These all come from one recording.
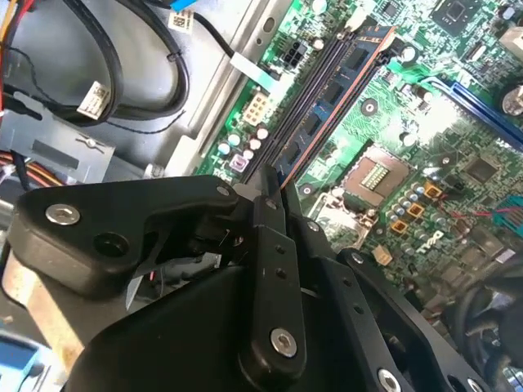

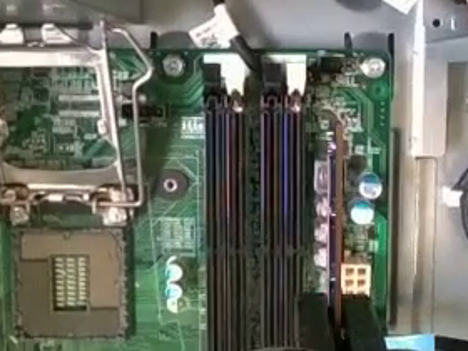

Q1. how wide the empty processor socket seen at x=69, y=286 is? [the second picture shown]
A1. 0.038 metres

